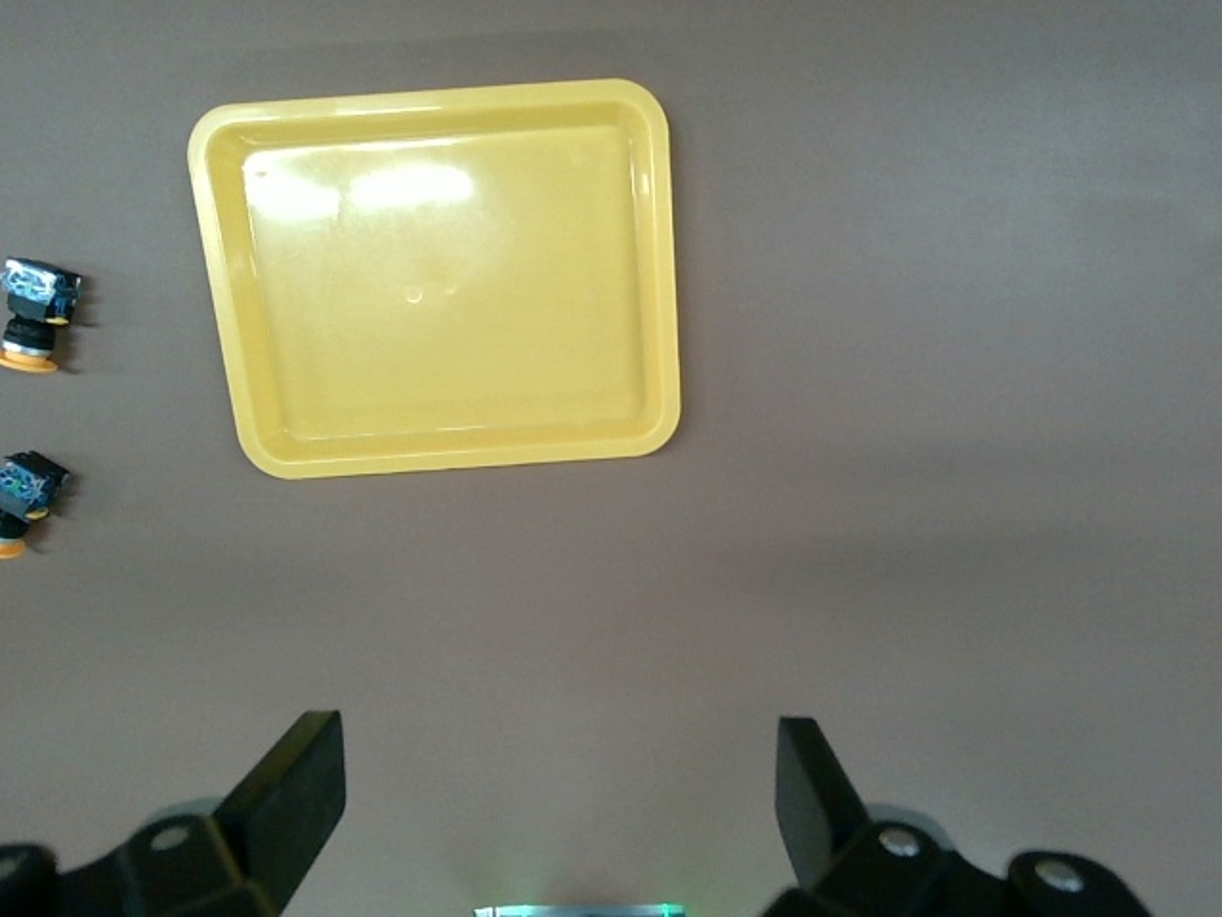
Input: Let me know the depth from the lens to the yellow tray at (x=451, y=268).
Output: roughly 0.555 meters
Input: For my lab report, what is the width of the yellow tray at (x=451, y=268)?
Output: roughly 0.334 meters
